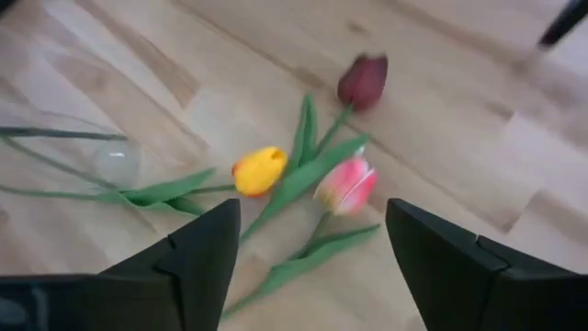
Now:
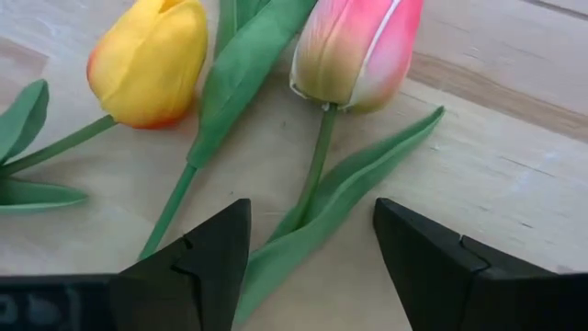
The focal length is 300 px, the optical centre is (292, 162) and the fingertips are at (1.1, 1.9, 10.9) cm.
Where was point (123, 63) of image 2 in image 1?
[249, 171]
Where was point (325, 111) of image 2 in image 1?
[324, 213]
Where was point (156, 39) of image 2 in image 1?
[265, 167]
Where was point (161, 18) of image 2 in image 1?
[270, 161]
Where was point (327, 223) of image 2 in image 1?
[313, 260]
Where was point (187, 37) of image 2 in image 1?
[277, 168]
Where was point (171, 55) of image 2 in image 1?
[269, 174]
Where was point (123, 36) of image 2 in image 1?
[253, 163]
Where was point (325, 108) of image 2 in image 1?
[324, 212]
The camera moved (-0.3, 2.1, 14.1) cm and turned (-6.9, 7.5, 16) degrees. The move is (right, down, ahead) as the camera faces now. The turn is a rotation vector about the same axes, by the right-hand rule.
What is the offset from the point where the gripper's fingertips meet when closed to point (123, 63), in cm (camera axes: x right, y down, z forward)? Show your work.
Same point in image 1: (249, 171)
Lens distortion: small
With the camera's turn undone = (249, 171) rotated by (6.9, -7.5, -16) degrees = (208, 152)
Disparity in y = 152 - 63 = 89 px
Pixels from centre = 152 - 162 = -10 px
Depth = (focal length * move down - pixels from centre * move ahead) / disparity = (300 * 2.1 - (-10) * 14.1) / 89 = (630 - (-141)) / 89 = 771 / 89 = 8.7 cm
Right of the camera = (x - centre x) * depth / focal length = (123 - 292) * 8.7 / 300 = -4.9 cm
Down from the camera = (y - centre y) * depth / focal length = (63 - 162) * 8.7 / 300 = -2.9 cm
From the fingertips = (right, down, depth) - fingertips = (-4.9, -2.9, 8.7) - (1.1, 1.9, 10.9) = (-6.0, -4.8, -2.2) cm
Is that point where the fingertips would close? no
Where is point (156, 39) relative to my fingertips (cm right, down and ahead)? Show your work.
Same point in image 1: (265, 167)
Lens distortion: small
With the camera's turn undone = (265, 167) rotated by (6.9, -7.5, -16) degrees = (222, 144)
Disparity in y = 144 - 39 = 105 px
Pixels from centre = 144 - 162 = -18 px
Depth = (focal length * move down - pixels from centre * move ahead) / disparity = (300 * 2.1 - (-18) * 14.1) / 105 = (630 - (-253.8)) / 105 = 883.8 / 105 = 8.4 cm
Right of the camera = (x - centre x) * depth / focal length = (156 - 292) * 8.4 / 300 = -3.8 cm
Down from the camera = (y - centre y) * depth / focal length = (39 - 162) * 8.4 / 300 = -3.4 cm
From the fingertips = (right, down, depth) - fingertips = (-3.8, -3.4, 8.4) - (1.1, 1.9, 10.9) = (-4.9, -5.3, -2.5) cm
Is that point where the fingertips would close? no
